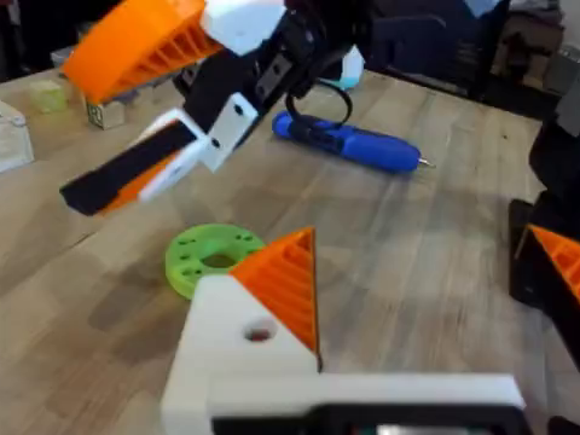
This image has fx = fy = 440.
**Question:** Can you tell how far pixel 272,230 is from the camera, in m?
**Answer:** 0.454 meters.

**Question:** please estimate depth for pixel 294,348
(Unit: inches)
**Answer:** About 4.6 inches from the camera.

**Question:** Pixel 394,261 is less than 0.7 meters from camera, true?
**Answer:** yes

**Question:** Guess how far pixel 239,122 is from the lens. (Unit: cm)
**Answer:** About 27.5 centimeters from the camera.

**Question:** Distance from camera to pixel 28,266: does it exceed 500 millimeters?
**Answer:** no

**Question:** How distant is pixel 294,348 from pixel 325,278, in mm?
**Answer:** Best guess: 291 millimeters.

